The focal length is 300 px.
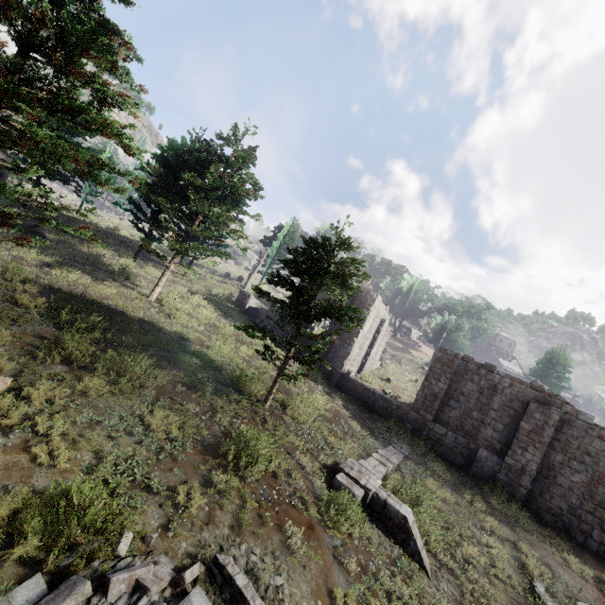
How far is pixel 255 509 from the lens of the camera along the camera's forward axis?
703 cm

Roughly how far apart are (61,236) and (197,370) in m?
18.4

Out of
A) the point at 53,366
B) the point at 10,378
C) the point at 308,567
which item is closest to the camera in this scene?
the point at 308,567

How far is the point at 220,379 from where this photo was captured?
12.4 metres

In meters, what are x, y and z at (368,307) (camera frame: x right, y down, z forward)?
(4.46, 0.35, 20.52)

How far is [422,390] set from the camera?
18.4 m

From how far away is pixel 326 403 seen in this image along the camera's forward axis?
52.5 feet

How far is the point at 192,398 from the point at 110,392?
2605mm

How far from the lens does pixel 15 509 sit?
470 cm

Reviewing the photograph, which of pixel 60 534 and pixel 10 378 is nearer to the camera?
pixel 60 534

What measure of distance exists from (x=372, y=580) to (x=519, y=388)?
13926 mm

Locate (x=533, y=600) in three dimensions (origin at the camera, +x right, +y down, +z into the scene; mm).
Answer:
(6883, 8881, 9008)

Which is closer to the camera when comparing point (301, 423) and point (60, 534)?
point (60, 534)

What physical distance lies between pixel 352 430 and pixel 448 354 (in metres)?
7.94

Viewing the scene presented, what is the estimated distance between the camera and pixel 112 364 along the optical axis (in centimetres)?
909

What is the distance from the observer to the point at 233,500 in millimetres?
6871

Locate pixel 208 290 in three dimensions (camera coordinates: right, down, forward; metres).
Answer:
(-8.33, -1.05, 26.78)

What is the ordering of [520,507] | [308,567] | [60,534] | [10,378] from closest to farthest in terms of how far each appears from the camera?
1. [60,534]
2. [308,567]
3. [10,378]
4. [520,507]

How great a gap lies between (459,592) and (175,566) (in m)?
8.12

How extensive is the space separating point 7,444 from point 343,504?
25.2ft

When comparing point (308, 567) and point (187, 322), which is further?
point (187, 322)

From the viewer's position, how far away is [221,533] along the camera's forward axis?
20.1ft

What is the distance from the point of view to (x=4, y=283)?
1138 cm
